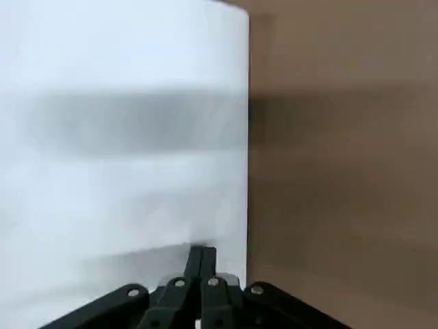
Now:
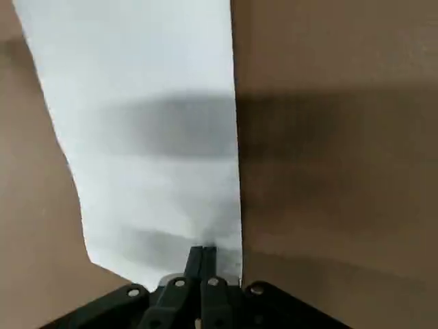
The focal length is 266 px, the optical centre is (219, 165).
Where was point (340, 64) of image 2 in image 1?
[317, 112]
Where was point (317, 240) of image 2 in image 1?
[305, 243]
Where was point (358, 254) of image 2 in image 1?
[335, 254]
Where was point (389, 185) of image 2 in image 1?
[356, 203]
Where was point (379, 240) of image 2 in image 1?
[350, 244]
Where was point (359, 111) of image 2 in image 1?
[332, 148]
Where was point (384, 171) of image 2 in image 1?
[351, 193]
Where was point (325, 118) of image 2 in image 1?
[307, 151]
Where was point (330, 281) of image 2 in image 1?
[315, 275]
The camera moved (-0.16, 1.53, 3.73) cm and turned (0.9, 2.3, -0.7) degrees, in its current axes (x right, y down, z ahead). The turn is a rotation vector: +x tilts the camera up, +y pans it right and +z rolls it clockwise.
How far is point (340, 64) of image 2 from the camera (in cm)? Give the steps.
Match in image 1: (317, 112)
Lens distortion: small
Corrected for the turn = (317, 112) rotated by (-0.9, -2.3, 0.7) degrees = (305, 118)
Shift in y = 118 - 64 = 54 px
Pixels from centre = 118 - 165 = -47 px
Depth = (focal length × move down - pixels from centre × move ahead) / shift = (266 × 1.53 - (-47) × 3.73) / 54 = (406.98 - (-175.31)) / 54 = 582.29 / 54 = 10.8 cm
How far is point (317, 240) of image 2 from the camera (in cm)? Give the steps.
Match in image 1: (305, 243)
Lens distortion: small
Corrected for the turn = (305, 243) rotated by (-0.9, -2.3, 0.7) degrees = (293, 248)
Shift in x = 293 - 317 = -24 px
Pixels from centre = 293 - 219 = 74 px
Depth = (focal length × move right - pixels from centre × move ahead) / shift = (266 × (-0.16) - 74 × 3.73) / (-24) = (-42.56 - 276.02) / (-24) = -318.58 / (-24) = 13.3 cm
